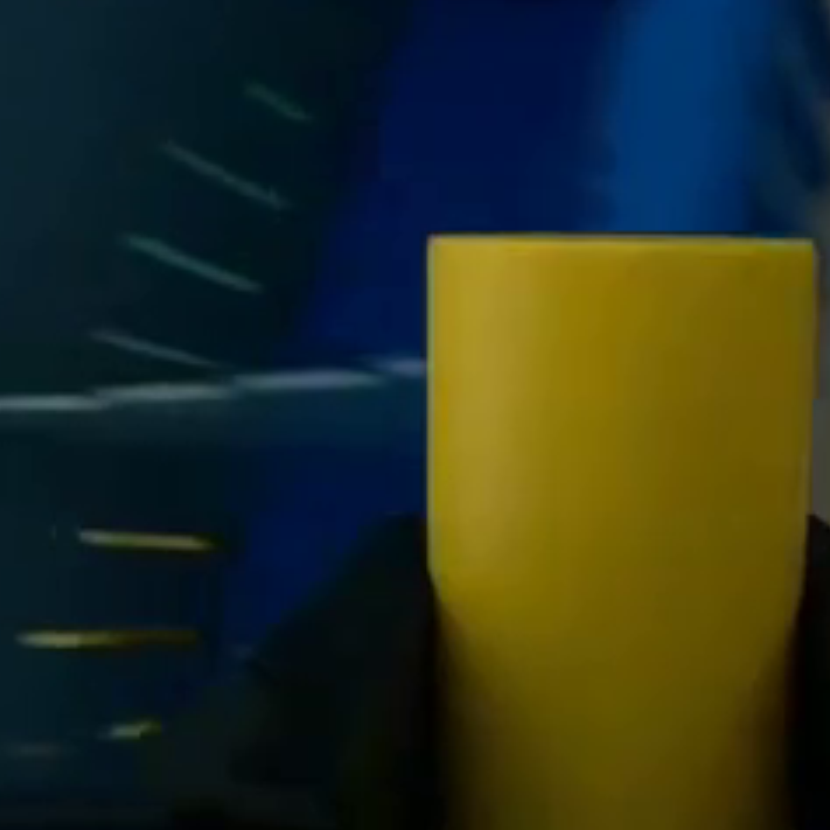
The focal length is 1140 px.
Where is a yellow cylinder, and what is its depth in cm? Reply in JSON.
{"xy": [618, 344], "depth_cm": 7.8}
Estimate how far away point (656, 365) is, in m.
0.078
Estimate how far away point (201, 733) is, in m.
0.064
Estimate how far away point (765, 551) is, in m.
0.083
